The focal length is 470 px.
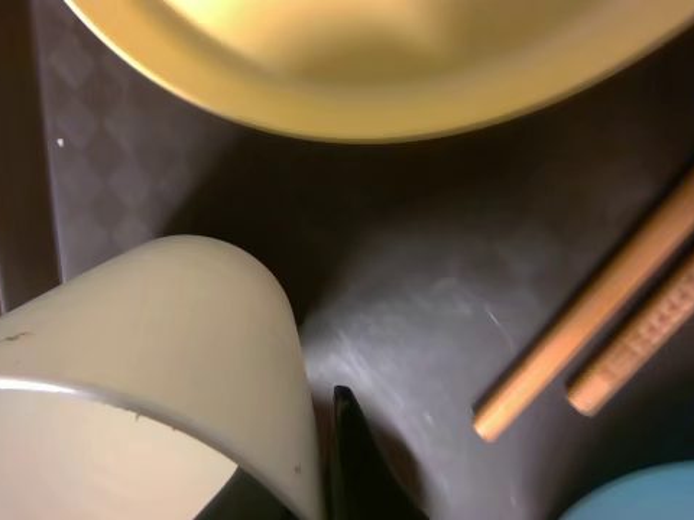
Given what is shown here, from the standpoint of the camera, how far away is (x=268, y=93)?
121 millimetres

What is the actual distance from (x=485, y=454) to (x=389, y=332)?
4.8 centimetres

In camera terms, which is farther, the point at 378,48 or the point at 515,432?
the point at 515,432

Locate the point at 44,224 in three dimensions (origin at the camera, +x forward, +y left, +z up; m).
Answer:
(0.149, 0.102, 0.012)

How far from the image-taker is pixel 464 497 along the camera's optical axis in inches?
5.92

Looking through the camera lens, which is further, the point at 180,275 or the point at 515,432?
the point at 515,432

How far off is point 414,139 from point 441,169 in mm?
13

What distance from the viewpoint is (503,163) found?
0.399 ft

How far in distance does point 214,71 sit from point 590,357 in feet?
0.411

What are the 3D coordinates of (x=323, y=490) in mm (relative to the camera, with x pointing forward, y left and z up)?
(69, 4, -34)

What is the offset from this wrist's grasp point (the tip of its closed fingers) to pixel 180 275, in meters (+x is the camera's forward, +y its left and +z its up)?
(0.013, 0.031, 0.031)

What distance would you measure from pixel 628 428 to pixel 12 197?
202 millimetres

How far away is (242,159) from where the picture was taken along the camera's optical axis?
13.2 centimetres

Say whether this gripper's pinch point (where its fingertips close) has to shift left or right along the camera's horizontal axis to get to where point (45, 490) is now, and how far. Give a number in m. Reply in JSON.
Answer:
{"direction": "left", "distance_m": 0.067}

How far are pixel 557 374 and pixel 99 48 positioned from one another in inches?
6.29

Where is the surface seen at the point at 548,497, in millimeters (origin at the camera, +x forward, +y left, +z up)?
(145, -60, -71)

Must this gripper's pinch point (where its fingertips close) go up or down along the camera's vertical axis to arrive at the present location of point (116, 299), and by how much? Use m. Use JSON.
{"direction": "up", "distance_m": 0.026}

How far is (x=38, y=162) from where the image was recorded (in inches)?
5.62

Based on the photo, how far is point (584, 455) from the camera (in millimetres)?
139

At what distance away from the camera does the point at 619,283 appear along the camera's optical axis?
119 millimetres

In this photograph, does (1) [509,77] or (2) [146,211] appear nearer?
(1) [509,77]

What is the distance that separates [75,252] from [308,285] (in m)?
0.081

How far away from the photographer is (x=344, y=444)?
70 mm

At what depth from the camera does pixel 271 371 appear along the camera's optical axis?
0.311 ft

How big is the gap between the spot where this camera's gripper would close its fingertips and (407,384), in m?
0.055
